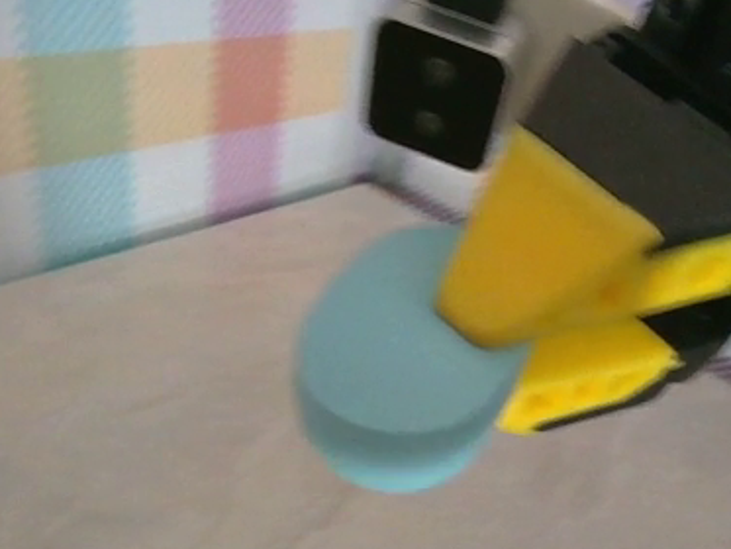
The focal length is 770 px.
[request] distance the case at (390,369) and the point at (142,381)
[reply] The distance is about 446 mm.
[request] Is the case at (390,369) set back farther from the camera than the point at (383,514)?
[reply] No.
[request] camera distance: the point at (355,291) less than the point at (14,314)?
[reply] Yes.
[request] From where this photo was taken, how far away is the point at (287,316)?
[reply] Roughly 647 mm from the viewpoint.
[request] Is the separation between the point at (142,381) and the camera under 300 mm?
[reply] No.
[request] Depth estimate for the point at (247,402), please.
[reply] The point at (247,402) sits about 546 mm away.
